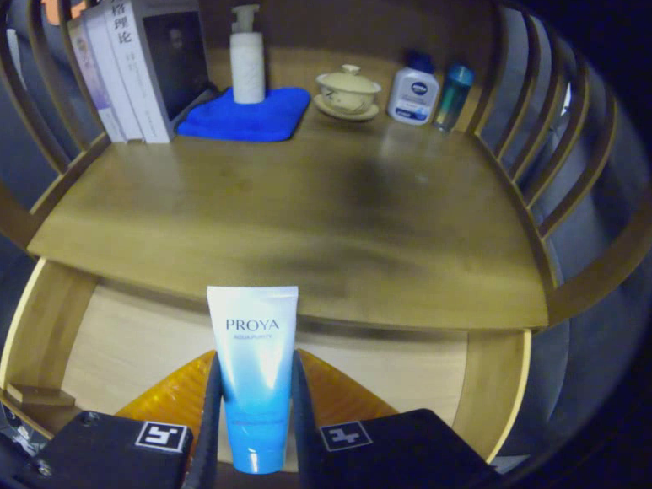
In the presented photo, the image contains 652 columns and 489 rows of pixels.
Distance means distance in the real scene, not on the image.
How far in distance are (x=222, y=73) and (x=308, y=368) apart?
43.4cm

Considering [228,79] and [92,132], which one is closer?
[92,132]

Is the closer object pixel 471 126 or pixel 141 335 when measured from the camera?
pixel 141 335

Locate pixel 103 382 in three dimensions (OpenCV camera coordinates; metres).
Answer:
(-0.237, 0.185, 0.187)

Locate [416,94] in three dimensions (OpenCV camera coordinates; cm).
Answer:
(13.9, -22.8, 29.9)

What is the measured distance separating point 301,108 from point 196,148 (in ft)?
0.499

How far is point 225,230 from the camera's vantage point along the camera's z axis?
0.203 meters

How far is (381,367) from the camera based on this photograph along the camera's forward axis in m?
0.267

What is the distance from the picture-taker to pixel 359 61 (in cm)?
29.5

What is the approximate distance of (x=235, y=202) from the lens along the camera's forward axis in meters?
0.222

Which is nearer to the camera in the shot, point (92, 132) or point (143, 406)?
point (143, 406)

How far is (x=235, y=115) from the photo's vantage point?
28.2 cm

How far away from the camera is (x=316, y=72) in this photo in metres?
0.316

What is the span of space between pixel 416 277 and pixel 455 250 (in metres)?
0.057

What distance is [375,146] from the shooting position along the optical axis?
30.3 cm

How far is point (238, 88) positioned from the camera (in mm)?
297

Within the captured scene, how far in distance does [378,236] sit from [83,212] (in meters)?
0.288
